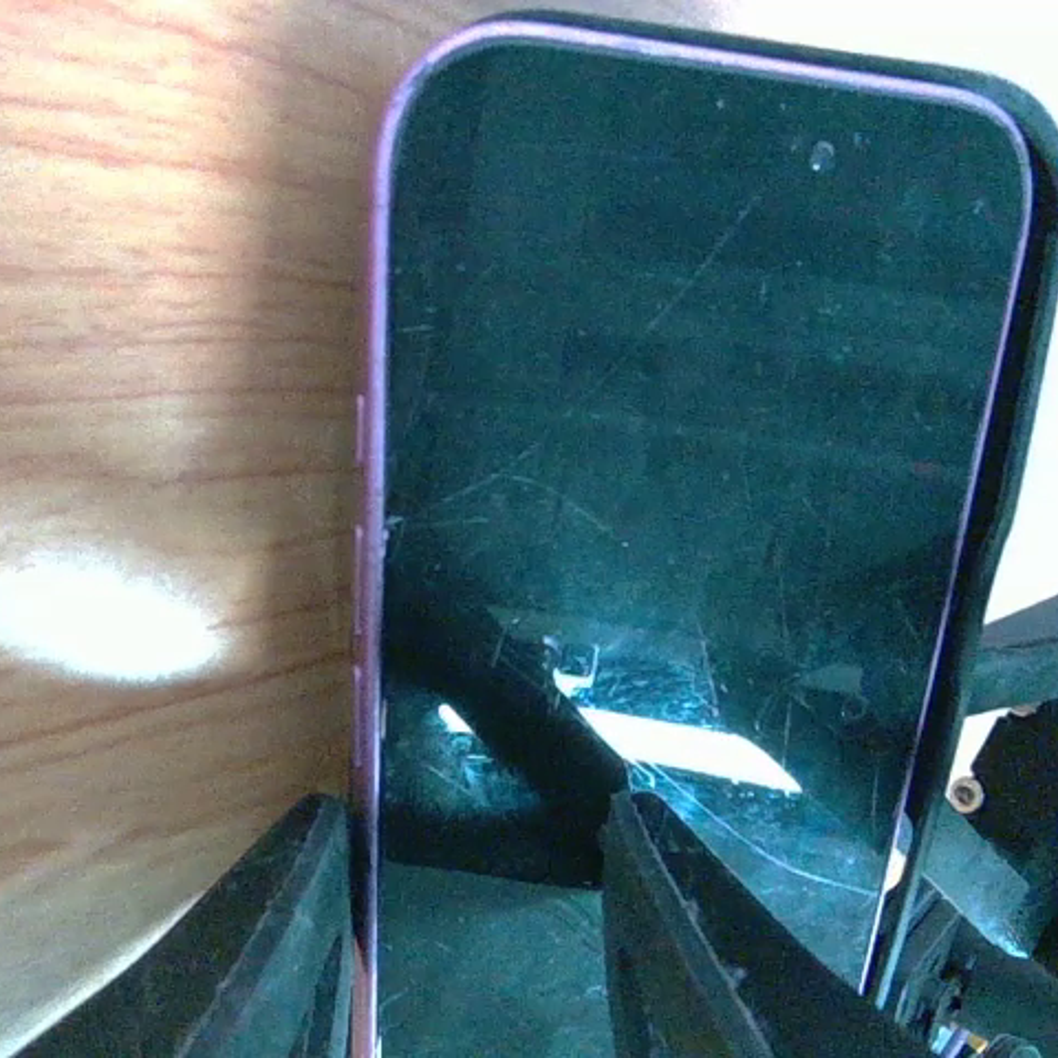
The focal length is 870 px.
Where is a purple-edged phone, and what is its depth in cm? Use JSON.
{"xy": [697, 276], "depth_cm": 8.5}
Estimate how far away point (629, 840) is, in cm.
7.9
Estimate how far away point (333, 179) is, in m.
0.083
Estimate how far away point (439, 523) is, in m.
0.089
